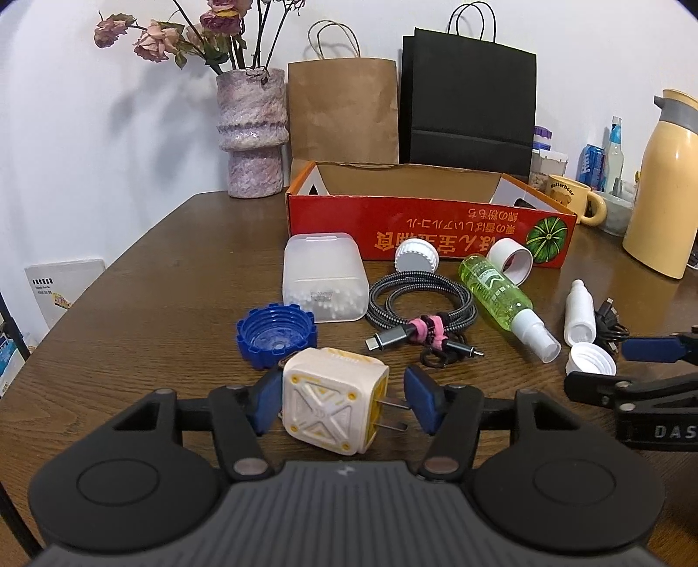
Between the spot at (497, 422) and the spot at (413, 114), the lens is nearest to the spot at (497, 422).
The depth at the spot at (308, 218) is 31.1 cm.
Relative to the camera, the spot at (482, 158) sits at a depth of 53.6 cm.
The estimated depth of the spot at (193, 33) from the camera is 39.5 cm.
